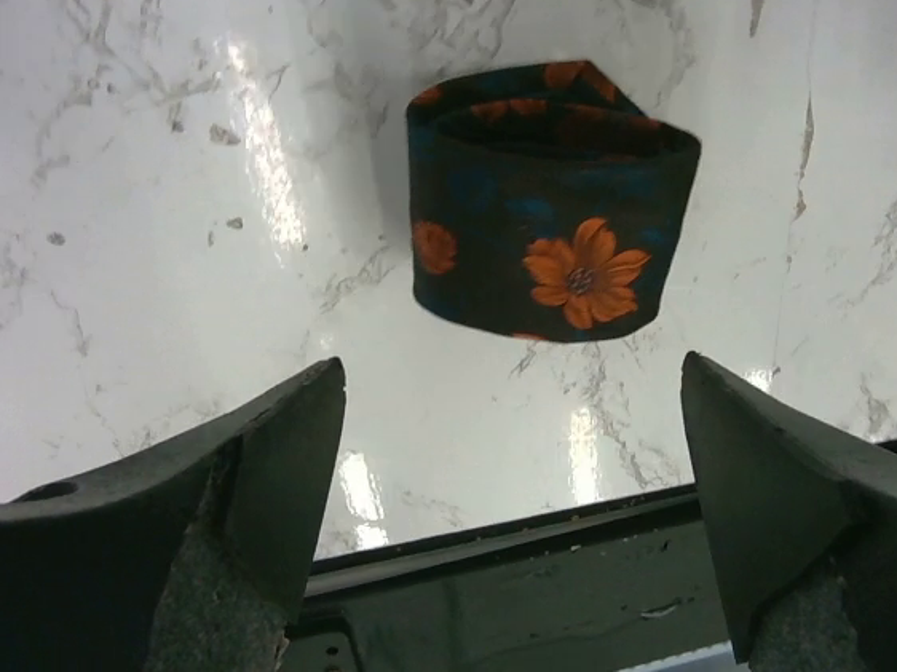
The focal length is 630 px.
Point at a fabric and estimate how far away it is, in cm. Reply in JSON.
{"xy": [551, 189], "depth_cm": 19.3}
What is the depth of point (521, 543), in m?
0.347
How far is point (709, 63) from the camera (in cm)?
25.4
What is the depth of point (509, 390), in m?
0.301
